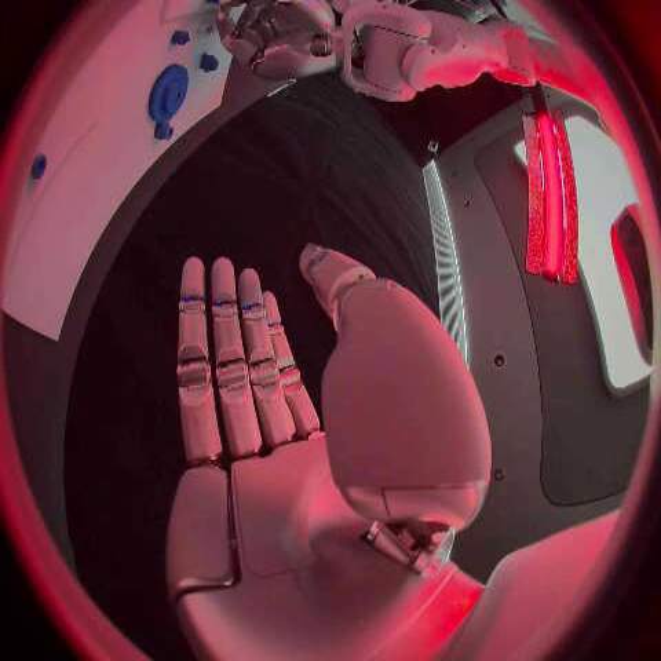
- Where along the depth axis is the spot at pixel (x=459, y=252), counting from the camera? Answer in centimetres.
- The camera is 151.9 centimetres from the spot at pixel (x=459, y=252).
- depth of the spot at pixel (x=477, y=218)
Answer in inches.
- 54.5 inches or so.
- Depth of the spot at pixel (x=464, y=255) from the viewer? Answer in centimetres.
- The depth is 146.9 centimetres.
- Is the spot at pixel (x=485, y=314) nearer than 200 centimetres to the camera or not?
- Yes
